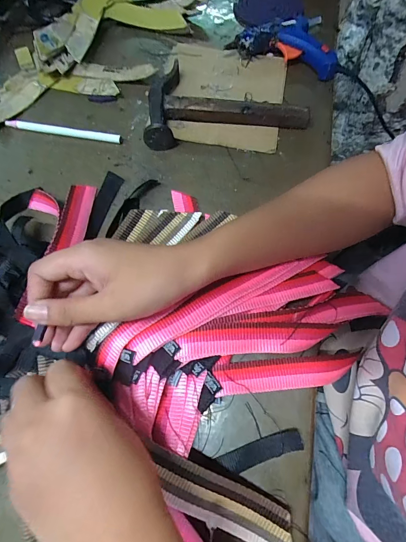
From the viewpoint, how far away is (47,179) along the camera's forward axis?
1.110 feet

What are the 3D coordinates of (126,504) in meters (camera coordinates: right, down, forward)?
(-0.039, 0.120, 0.159)

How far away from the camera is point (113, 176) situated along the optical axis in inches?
12.89

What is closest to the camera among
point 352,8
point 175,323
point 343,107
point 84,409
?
point 84,409

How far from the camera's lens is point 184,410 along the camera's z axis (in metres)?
0.239

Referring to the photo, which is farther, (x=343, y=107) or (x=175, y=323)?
(x=343, y=107)

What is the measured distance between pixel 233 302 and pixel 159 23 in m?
0.409

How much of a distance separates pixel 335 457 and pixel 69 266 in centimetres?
34.6

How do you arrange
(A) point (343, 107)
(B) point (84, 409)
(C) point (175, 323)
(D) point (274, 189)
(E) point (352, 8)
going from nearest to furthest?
(B) point (84, 409) < (C) point (175, 323) < (D) point (274, 189) < (E) point (352, 8) < (A) point (343, 107)

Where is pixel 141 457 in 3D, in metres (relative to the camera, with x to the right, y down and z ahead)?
(-0.035, 0.108, 0.178)

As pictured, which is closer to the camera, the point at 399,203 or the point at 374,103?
the point at 399,203

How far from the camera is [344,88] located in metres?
0.441

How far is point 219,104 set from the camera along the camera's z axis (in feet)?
1.100

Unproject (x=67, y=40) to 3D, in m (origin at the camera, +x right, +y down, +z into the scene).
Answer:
(-0.174, -0.298, 0.384)

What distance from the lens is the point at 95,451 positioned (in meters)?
0.166

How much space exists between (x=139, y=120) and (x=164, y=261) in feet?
0.789

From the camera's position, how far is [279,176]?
1.094 ft

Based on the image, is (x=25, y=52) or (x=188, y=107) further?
(x=25, y=52)

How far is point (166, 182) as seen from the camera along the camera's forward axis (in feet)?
1.086

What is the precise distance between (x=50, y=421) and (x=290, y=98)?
42.0 centimetres

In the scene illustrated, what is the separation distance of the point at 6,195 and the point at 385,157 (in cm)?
38.5

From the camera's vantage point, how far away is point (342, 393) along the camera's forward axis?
13.07 inches

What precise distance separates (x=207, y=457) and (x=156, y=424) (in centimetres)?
5.3
